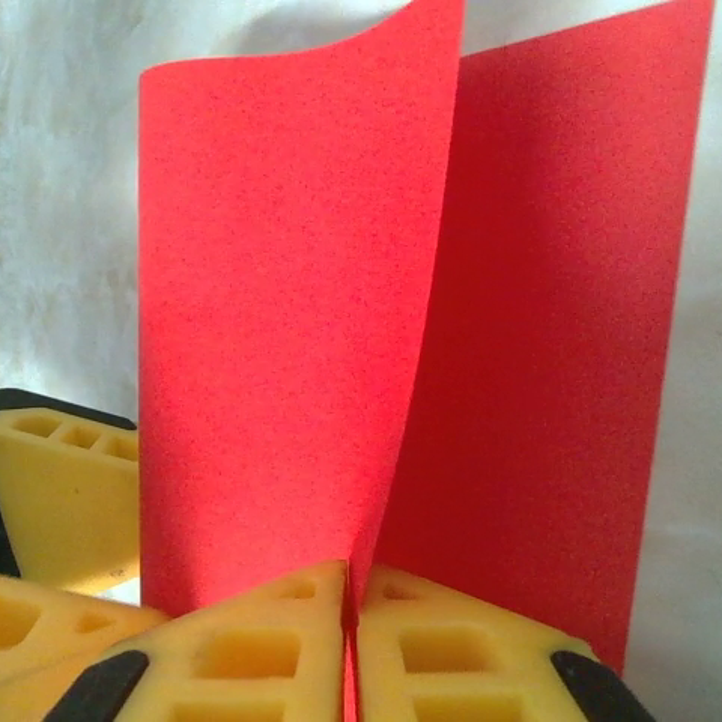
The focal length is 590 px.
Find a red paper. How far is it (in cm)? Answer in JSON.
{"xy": [516, 507], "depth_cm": 8.8}
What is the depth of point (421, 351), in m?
0.10
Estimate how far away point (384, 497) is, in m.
0.10
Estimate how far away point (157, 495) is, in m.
0.13
